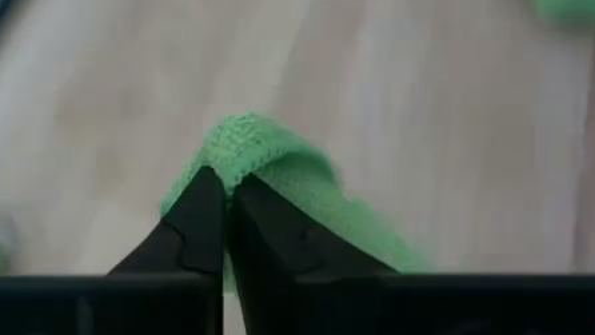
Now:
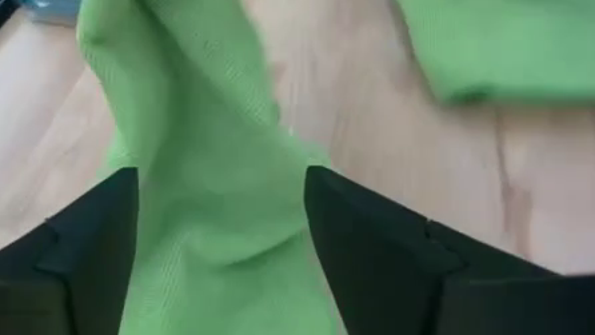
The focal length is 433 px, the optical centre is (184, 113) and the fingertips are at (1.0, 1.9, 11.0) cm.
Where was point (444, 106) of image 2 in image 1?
[546, 25]
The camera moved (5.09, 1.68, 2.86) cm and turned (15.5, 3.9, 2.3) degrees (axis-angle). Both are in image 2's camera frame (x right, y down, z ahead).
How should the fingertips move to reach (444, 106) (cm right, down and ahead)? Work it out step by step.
In image 1: (546, 25)
Lens distortion: small
With the camera's turn undone = (546, 25) rotated by (-15.5, -3.9, -2.3) degrees = (491, 132)
Shift in x = 491 - 444 = 47 px
Pixels from centre = 491 - 184 = 307 px
Depth = (focal length * move right - pixels from centre * move ahead) / shift = (433 * 5.09 - 307 * 2.86) / 47 = (2203.97 - 878.02) / 47 = 1325.95 / 47 = 28.2 cm
Right of the camera = (x - centre x) * depth / focal length = (444 - 184) * 28.2 / 433 = 16.9 cm
Down from the camera = (y - centre y) * depth / focal length = (106 - 113) * 28.2 / 433 = -0.5 cm
Offset = (right, down, depth) - fingertips = (16.9, -0.5, 28.2) - (1.0, 1.9, 11.0) = (15.9, -2.4, 17.2) cm
If I closed now, would that point be between the fingertips? no
